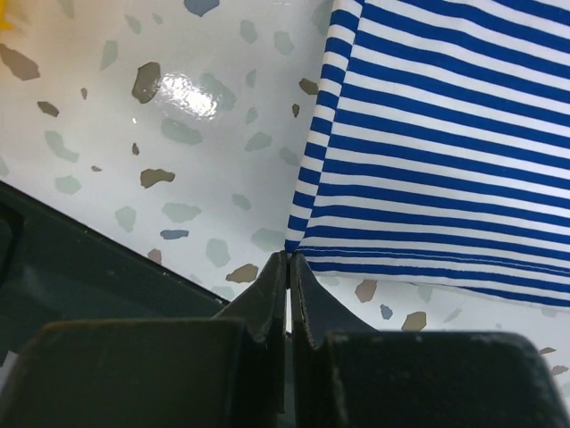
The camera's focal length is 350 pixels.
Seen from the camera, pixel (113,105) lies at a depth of 17.5cm.
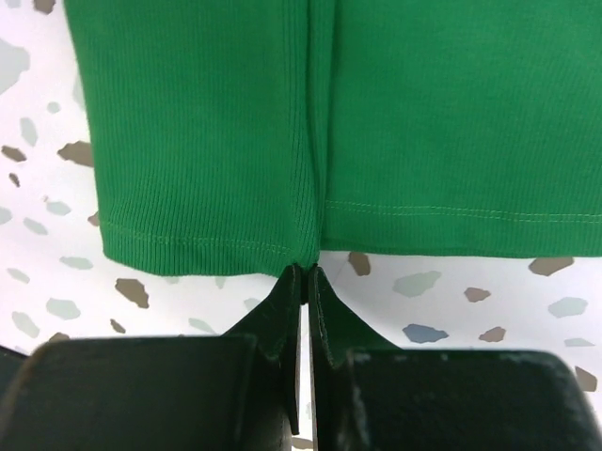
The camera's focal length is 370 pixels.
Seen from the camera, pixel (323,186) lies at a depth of 14.0cm.
